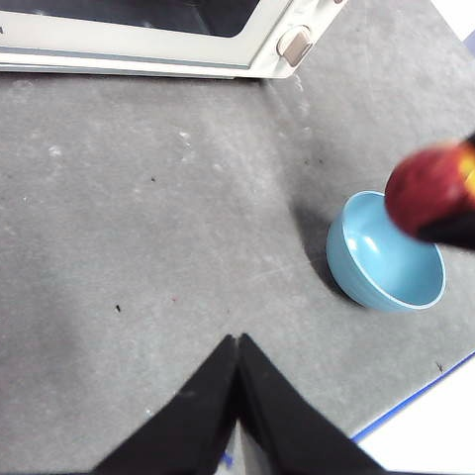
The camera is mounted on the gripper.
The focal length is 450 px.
fingertip move to the apple located at (x=440, y=182) ... right 0.130 m / up 0.002 m / forward 0.181 m
the blue bowl located at (x=390, y=271) horizontal side vs hand ... right
the blue bowl located at (x=390, y=271) forward offset from the jaw tips along the gripper's pointing direction ... 0.316 m
